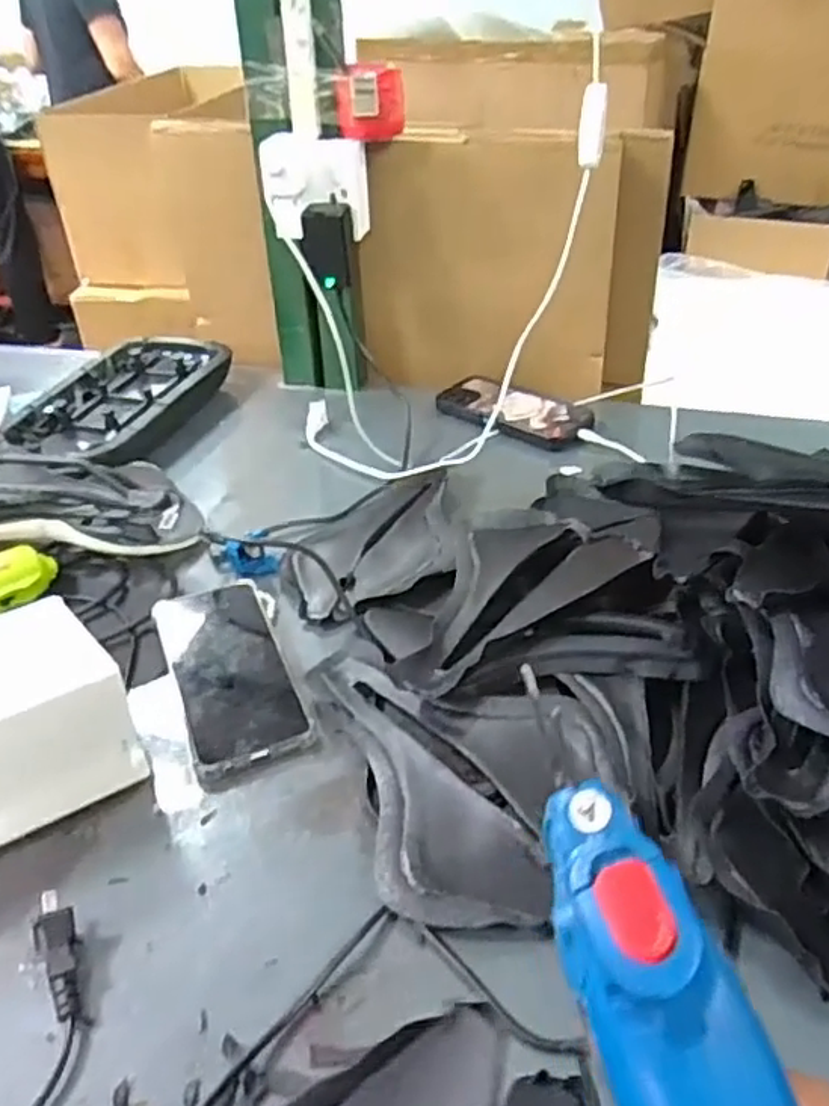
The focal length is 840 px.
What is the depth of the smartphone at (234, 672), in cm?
60.1
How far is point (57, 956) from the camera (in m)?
0.42
